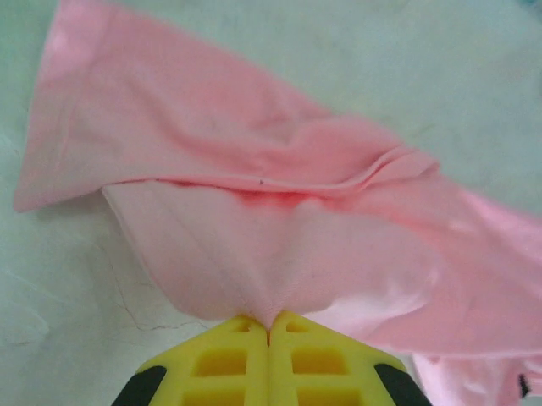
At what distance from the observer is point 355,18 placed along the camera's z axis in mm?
326

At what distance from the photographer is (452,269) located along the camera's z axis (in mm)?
306

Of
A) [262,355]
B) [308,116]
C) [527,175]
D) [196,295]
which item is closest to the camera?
[262,355]

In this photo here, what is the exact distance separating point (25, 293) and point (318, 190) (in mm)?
196

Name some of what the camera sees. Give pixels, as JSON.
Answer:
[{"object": "pink cloth", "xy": [280, 245]}]

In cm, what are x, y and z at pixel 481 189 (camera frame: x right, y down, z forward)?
(24.4, -1.6, 37.3)

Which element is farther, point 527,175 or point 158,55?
point 527,175

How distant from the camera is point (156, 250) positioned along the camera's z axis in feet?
0.578

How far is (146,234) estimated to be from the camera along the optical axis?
0.590ft

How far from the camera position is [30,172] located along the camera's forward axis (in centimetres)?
18.4

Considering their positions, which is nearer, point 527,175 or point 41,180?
point 41,180

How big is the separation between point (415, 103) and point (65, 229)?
1.104ft

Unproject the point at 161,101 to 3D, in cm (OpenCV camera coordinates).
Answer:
(-7.0, -6.9, 22.2)

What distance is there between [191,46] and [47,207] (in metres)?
0.146

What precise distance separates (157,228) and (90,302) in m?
0.064

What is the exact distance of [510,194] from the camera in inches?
15.68

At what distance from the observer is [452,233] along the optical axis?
1.033 ft

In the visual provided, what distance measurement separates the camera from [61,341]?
0.185m
